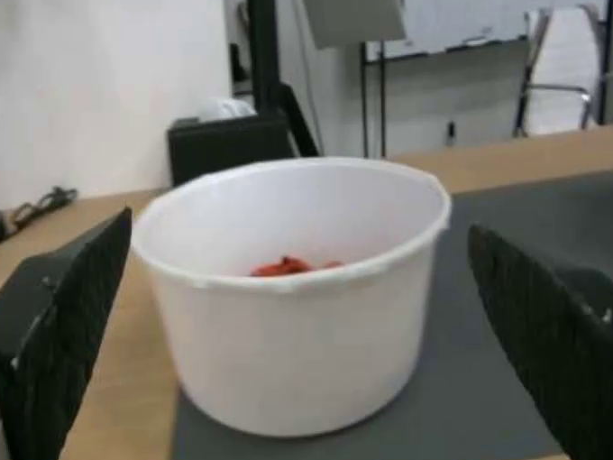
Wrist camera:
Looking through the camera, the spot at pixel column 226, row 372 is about 25cm away.
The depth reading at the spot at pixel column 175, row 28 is 77cm.
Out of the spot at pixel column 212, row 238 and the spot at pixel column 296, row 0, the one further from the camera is the spot at pixel column 296, row 0.
